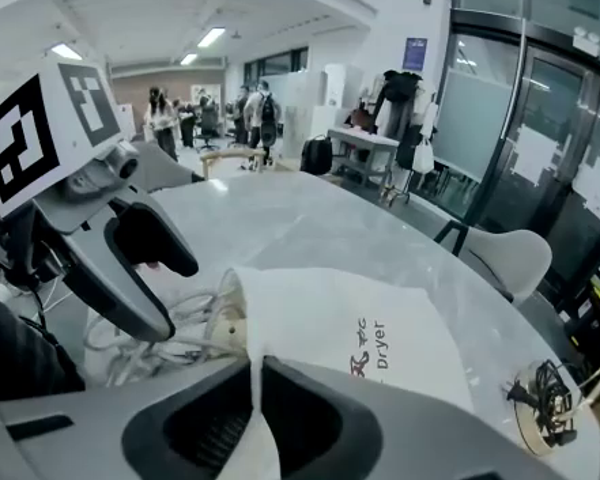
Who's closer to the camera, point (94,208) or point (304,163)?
Point (94,208)
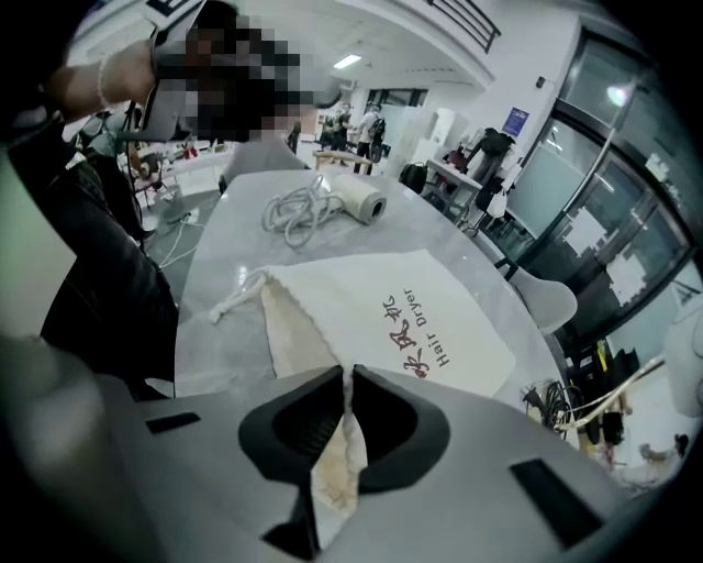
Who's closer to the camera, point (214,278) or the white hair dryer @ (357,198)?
Point (214,278)
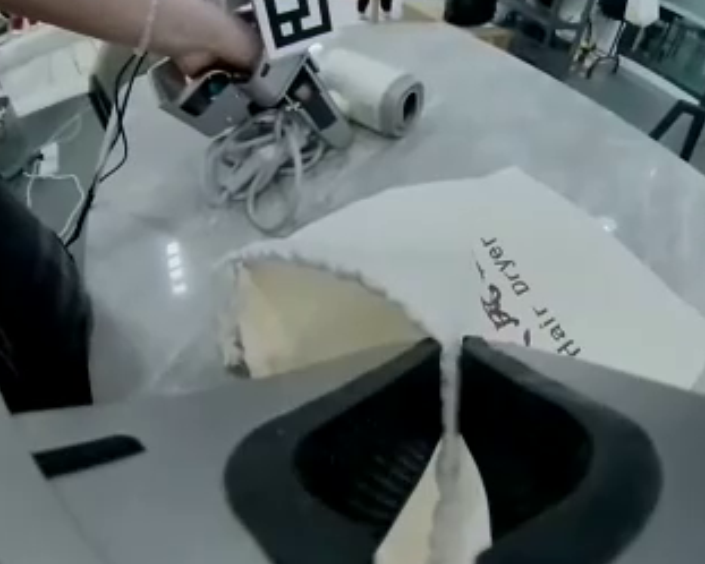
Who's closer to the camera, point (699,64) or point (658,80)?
Point (699,64)
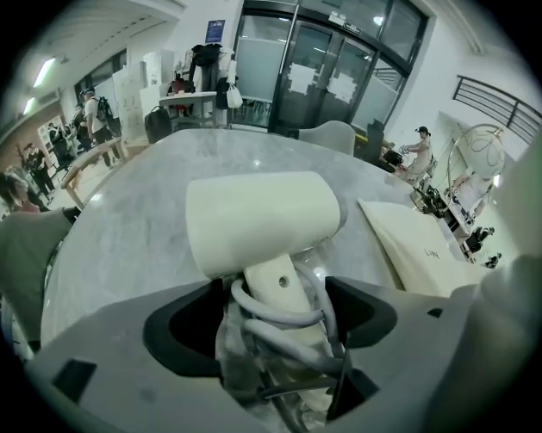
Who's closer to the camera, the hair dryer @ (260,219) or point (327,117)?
The hair dryer @ (260,219)
